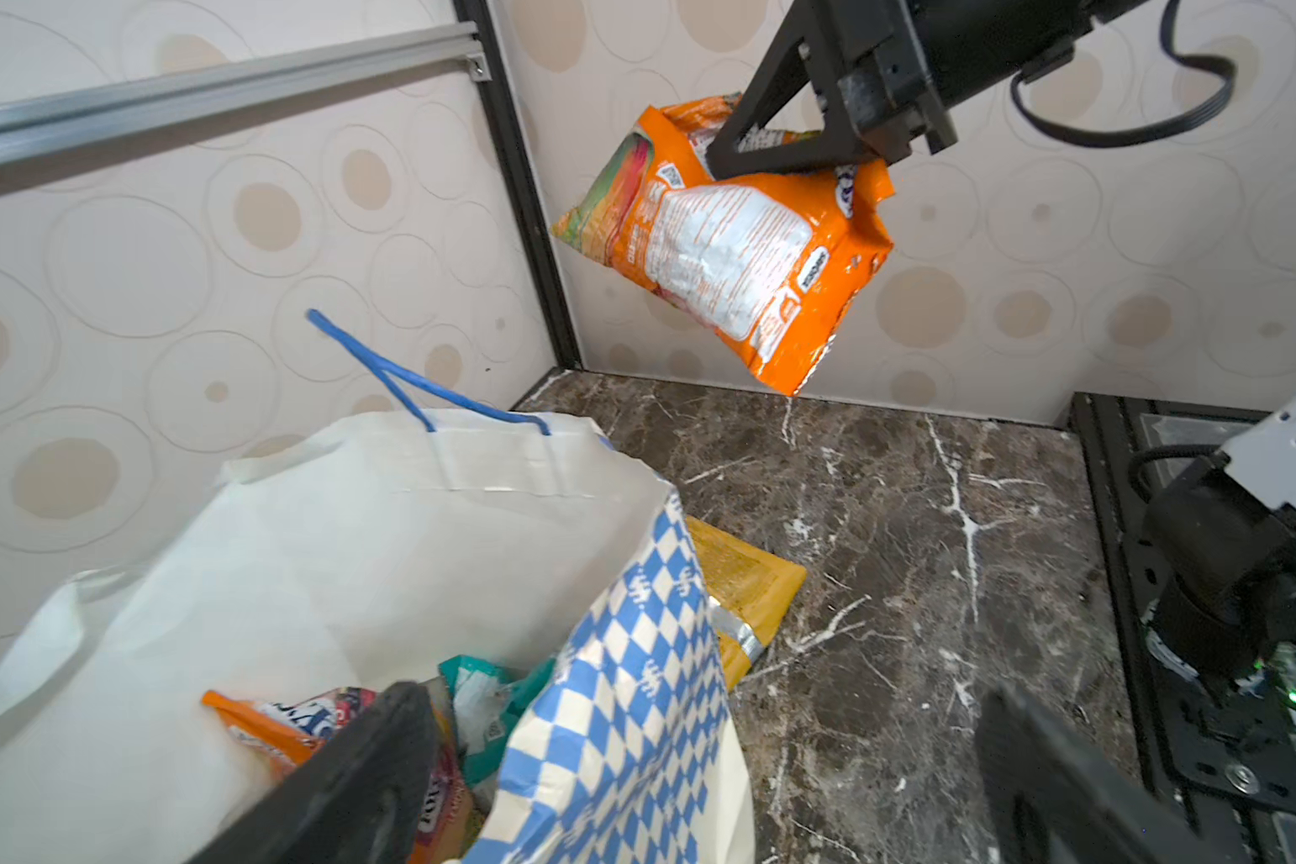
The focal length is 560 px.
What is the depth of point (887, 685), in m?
0.430
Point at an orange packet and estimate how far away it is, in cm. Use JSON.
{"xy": [761, 251], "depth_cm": 22.3}
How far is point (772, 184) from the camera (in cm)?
23.7
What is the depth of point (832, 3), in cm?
20.1
